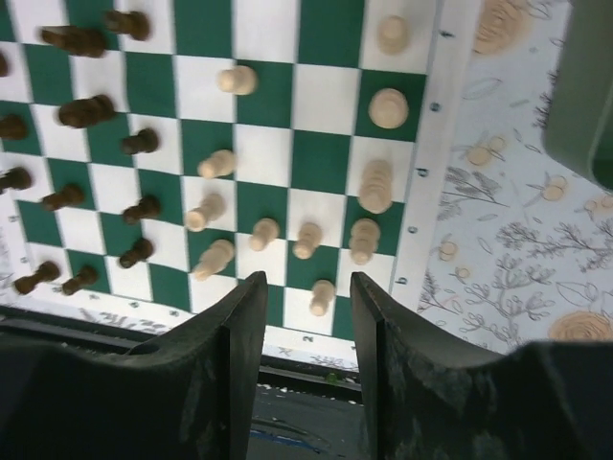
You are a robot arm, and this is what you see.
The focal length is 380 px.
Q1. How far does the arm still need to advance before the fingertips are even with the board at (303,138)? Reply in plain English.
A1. I'd say 11.0cm.

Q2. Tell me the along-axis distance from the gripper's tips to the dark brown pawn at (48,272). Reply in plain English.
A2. That'd be 9.0cm.

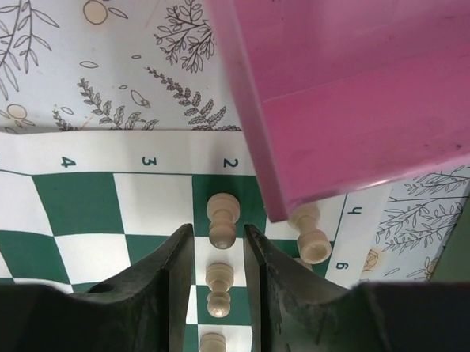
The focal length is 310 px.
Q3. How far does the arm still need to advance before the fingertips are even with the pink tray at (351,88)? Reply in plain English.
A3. I'd say 1.7cm.

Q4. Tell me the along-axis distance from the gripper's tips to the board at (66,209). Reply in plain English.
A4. That'd be 1.4cm.

